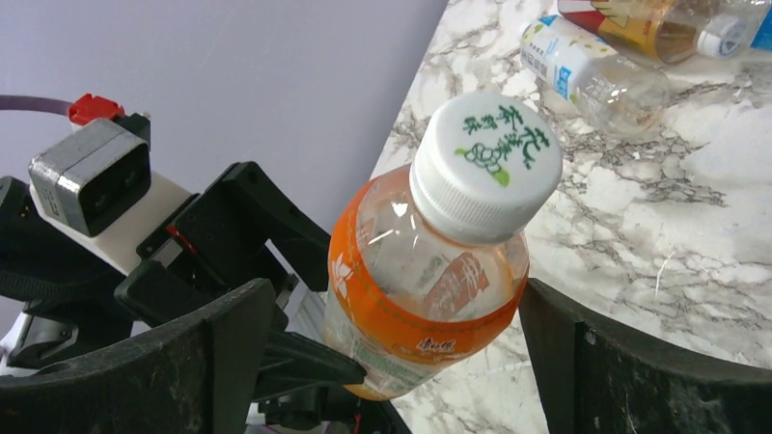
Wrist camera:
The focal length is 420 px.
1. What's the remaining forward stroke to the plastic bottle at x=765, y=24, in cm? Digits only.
19.2
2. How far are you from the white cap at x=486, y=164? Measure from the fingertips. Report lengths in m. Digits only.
0.072
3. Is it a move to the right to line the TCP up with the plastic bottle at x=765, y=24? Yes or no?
Yes
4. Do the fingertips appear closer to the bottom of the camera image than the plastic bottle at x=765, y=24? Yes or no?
Yes
